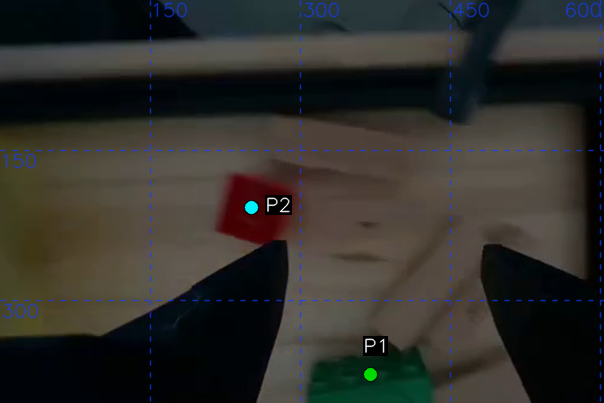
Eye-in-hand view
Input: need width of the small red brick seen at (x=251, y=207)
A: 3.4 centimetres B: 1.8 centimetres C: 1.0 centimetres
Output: A
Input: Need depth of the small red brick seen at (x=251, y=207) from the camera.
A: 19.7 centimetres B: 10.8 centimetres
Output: A
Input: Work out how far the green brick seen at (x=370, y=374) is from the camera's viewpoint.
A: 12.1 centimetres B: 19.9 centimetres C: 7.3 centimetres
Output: B
